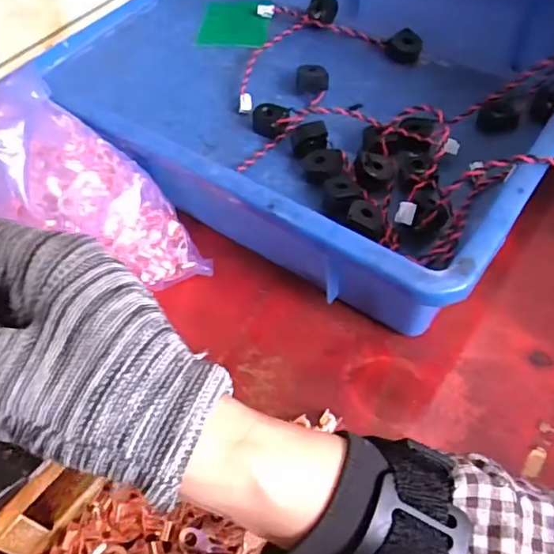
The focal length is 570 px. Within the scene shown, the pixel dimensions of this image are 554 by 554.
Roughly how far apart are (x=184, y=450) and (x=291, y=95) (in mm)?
354

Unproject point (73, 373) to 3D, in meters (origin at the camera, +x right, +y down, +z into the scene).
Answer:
(-0.060, 0.028, 0.167)

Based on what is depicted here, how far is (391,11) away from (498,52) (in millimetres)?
97

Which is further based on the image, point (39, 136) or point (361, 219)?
point (361, 219)

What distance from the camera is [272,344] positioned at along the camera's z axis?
1.095ft

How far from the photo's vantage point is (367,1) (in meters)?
0.49

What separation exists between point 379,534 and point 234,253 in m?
0.22

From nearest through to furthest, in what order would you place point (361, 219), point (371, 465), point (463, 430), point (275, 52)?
point (371, 465)
point (463, 430)
point (361, 219)
point (275, 52)

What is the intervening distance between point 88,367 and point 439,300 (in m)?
0.16

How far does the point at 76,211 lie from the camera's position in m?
0.30

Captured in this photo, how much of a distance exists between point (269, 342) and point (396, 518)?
161 millimetres

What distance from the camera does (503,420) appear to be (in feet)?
0.98

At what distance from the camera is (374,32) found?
493 mm

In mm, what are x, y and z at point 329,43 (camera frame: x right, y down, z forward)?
(45, -203, 493)

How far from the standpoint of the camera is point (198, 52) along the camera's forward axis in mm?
503

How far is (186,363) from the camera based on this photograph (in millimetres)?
185

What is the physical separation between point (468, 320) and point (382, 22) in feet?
0.95

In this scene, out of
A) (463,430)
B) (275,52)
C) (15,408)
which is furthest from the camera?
(275,52)

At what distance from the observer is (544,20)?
405 mm

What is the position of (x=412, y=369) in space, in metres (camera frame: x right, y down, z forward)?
(0.076, 0.052, 0.317)

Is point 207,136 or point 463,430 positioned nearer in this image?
point 463,430

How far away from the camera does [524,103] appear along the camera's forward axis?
1.380 feet
